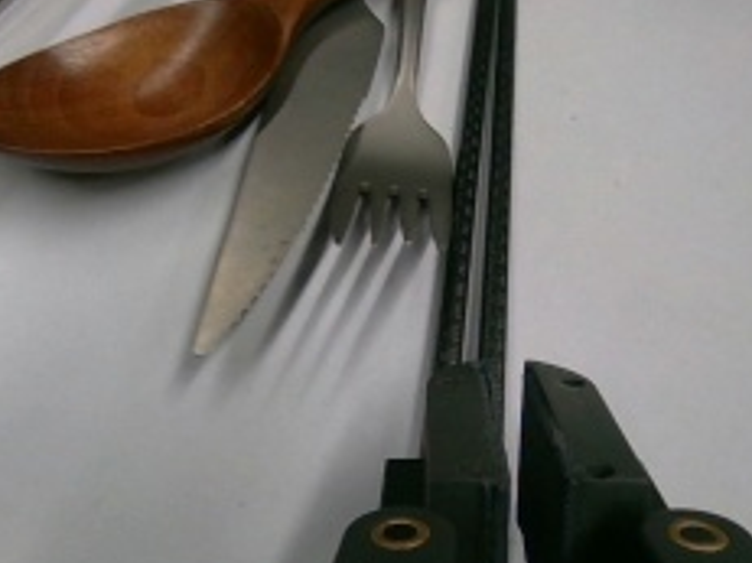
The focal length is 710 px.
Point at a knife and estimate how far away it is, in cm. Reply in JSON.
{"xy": [310, 109], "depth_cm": 15.0}
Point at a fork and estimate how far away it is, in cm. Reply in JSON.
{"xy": [398, 157], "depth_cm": 15.0}
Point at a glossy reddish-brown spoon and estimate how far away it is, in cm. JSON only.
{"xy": [109, 102], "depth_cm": 13.6}
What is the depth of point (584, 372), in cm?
13.5
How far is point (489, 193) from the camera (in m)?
0.151
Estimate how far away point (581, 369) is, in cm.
13.5
